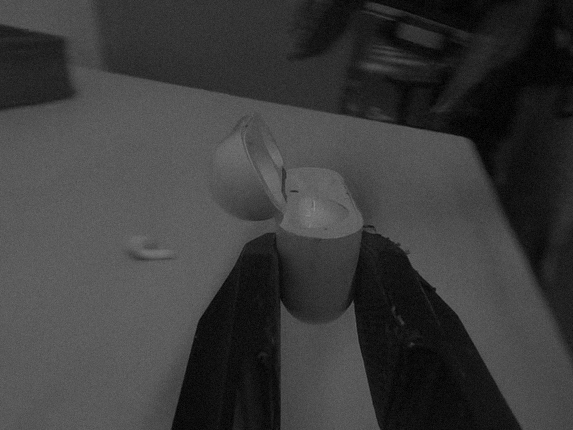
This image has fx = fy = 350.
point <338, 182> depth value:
9.7 cm
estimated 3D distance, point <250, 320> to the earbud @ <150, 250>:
18.6 cm
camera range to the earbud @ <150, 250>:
23.0 cm
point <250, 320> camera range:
6.3 cm
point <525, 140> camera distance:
88.5 cm
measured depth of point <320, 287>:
7.8 cm
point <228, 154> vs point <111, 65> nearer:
point <228, 154>
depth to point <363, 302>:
7.7 cm
